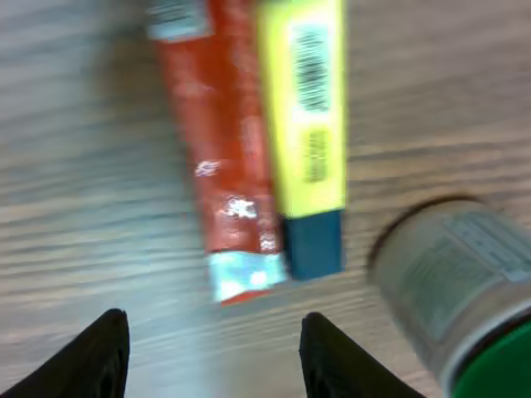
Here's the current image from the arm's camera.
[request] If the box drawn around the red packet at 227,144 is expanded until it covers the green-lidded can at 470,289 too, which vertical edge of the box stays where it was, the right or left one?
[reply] left
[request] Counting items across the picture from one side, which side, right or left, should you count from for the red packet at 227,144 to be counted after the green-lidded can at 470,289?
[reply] right
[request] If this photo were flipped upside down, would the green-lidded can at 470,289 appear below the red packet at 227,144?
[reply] no
